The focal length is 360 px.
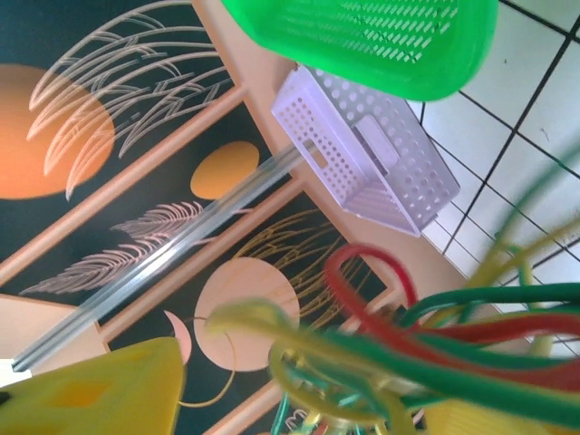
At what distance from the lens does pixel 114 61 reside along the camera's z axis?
50.4 centimetres

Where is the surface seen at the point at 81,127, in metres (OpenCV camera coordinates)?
(-0.321, -0.145, 0.546)

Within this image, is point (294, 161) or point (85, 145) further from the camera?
point (294, 161)

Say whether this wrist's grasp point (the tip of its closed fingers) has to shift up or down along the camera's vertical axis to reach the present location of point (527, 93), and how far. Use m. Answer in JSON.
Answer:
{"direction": "up", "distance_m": 0.131}

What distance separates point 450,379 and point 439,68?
0.560 ft

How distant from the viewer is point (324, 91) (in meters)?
0.39

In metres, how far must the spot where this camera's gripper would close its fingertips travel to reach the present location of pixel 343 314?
0.70

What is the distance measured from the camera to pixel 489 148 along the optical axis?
35.1 cm

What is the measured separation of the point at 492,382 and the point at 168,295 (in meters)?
0.89

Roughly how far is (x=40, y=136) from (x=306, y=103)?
0.46 meters

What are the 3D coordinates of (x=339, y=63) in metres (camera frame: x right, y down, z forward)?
(0.039, -0.122, 0.277)

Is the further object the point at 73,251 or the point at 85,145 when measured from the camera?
the point at 73,251

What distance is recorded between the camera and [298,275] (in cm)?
81.6

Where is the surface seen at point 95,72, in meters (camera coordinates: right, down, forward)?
(-0.273, -0.210, 0.499)

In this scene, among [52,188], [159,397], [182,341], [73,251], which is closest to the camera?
[159,397]

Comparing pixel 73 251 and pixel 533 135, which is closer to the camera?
pixel 533 135

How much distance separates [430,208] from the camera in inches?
17.25

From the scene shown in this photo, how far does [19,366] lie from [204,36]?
2.900 feet

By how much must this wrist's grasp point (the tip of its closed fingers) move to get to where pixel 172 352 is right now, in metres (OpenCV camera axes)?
(-0.029, -0.004, -0.010)

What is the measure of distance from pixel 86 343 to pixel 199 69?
28.12 inches

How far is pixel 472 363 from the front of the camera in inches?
2.83

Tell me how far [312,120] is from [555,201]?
478 millimetres

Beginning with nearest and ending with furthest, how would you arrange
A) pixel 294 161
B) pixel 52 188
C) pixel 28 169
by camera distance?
pixel 28 169, pixel 52 188, pixel 294 161

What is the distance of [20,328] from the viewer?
2.629 feet

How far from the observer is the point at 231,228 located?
895mm

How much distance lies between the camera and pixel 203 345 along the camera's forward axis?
809 millimetres

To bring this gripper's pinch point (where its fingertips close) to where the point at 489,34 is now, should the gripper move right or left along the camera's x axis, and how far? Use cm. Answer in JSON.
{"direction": "right", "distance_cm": 8.3}
